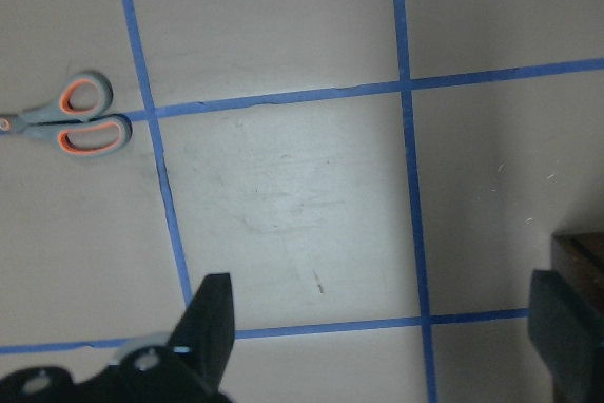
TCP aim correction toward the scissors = 0.291m to the left / 0.009m up
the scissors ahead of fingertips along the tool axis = 0.307m
